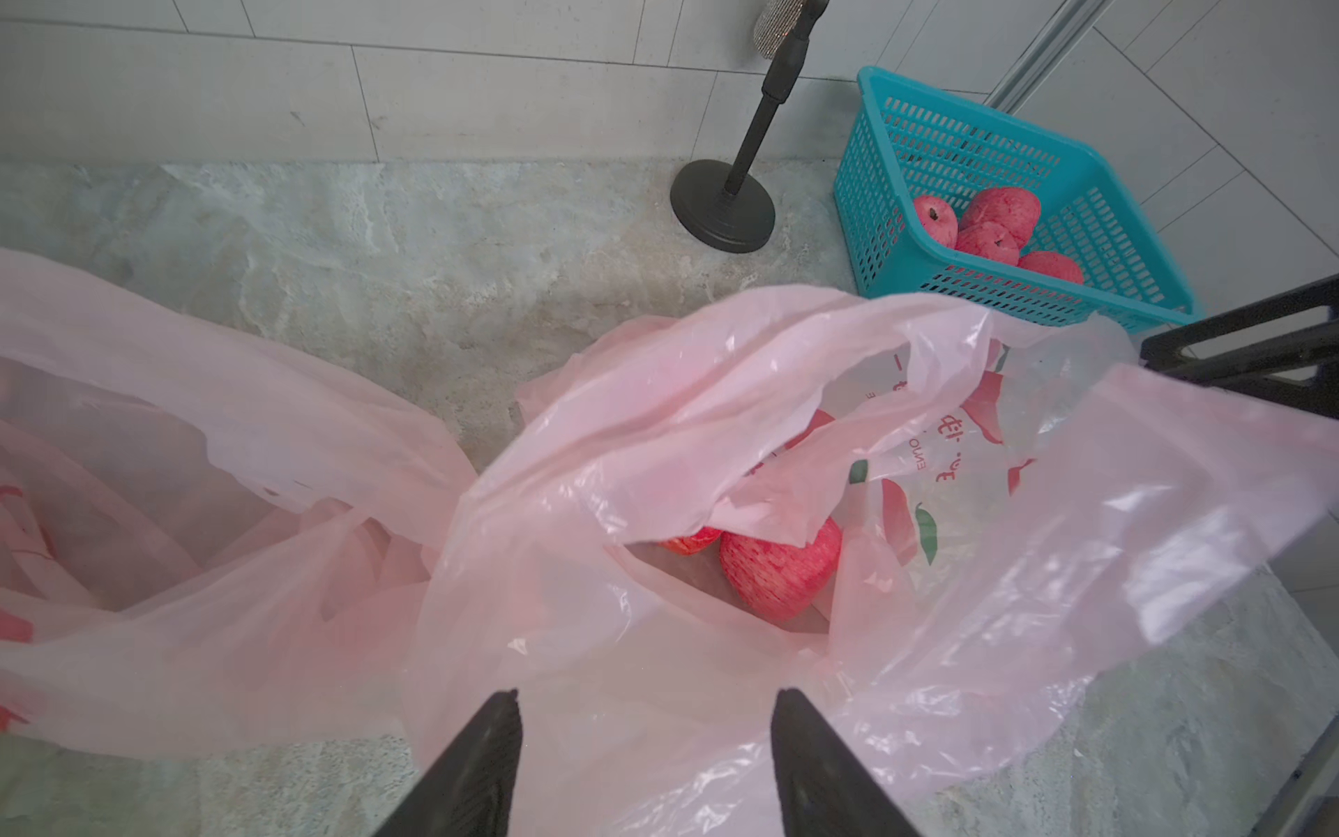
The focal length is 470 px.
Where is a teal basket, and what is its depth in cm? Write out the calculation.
Location: (927, 144)
Edges: (836, 177), (1149, 225)
Size in pixels = √((1149 - 836)² + (225 - 177)²) = 317 px
Real size ≈ 33.5 cm
Distance = focal length · real size / size in pixels = 470 · 33.5 / 317 = 49.7 cm
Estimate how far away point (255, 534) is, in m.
0.26
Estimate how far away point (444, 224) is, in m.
0.38
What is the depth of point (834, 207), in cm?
54.5
